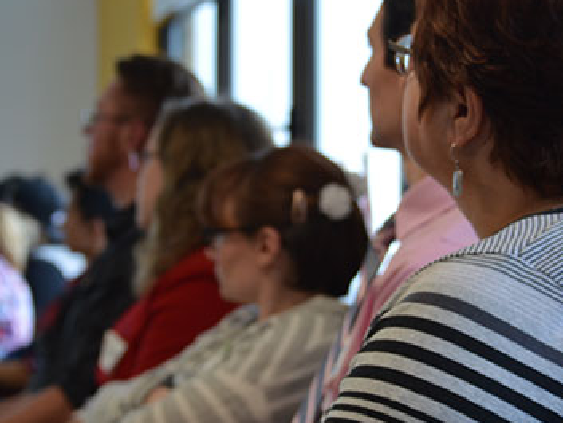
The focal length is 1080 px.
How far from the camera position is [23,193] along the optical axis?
193 inches

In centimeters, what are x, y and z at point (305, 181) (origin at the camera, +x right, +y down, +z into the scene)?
(4, -5, 191)

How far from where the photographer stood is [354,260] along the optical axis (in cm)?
192

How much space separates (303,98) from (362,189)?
8.28 feet

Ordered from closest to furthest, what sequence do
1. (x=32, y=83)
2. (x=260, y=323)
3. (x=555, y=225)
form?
(x=555, y=225) → (x=260, y=323) → (x=32, y=83)

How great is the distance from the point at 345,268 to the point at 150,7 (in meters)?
5.03

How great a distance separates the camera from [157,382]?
78.7 inches

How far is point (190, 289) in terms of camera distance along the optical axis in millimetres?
2254

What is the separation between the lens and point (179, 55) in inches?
252

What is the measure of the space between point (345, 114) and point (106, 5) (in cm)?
378

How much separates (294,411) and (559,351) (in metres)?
0.97

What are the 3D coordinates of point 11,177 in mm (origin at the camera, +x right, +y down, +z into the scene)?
(-1272, -158, 5054)

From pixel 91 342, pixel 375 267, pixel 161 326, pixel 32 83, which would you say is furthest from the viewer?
pixel 32 83

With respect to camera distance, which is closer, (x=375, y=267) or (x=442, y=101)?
(x=442, y=101)

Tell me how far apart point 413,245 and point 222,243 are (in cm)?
62

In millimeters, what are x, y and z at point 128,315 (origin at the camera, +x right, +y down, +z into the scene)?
(-343, 232, 2402)

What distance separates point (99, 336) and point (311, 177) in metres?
0.97

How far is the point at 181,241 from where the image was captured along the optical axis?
2341 millimetres

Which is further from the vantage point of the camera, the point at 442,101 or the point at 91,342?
the point at 91,342

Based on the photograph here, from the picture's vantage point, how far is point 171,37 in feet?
21.3

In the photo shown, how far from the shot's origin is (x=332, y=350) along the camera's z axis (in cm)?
151

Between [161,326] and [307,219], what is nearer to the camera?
[307,219]

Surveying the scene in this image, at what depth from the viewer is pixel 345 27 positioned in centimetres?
416
